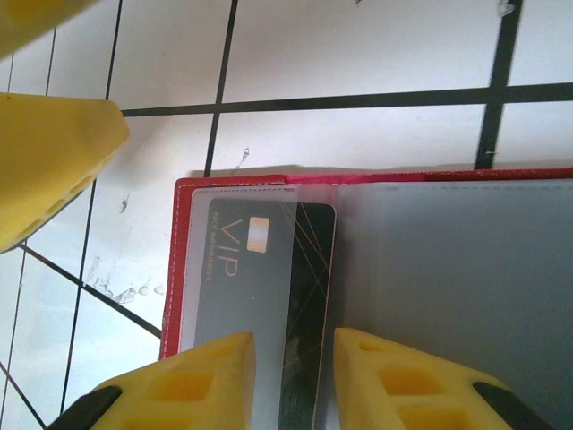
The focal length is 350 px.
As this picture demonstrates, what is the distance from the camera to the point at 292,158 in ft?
0.389

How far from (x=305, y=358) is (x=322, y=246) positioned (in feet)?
0.108

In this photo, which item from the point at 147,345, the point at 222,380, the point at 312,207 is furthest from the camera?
the point at 147,345

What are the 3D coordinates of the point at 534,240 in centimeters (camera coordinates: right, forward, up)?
(5.2, 7.4, -0.5)

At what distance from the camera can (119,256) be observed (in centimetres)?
18.3

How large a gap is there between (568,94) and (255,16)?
0.347ft

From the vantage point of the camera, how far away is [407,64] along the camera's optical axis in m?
0.096

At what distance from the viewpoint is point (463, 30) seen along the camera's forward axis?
0.289 feet

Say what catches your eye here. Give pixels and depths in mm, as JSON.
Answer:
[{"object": "card holder", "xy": [183, 268], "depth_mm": 140}, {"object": "black credit card", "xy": [260, 287], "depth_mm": 114}]

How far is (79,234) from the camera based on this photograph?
0.213 meters

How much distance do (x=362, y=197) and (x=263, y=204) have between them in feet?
0.111

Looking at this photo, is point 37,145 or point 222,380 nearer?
point 222,380

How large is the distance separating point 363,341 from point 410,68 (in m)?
0.073

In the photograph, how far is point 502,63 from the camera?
8.2cm

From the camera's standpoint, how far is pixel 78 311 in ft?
0.680

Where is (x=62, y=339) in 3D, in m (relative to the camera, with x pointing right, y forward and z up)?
(-0.140, 0.218, -0.075)

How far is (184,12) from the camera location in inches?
6.38

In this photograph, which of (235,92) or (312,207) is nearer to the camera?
(312,207)
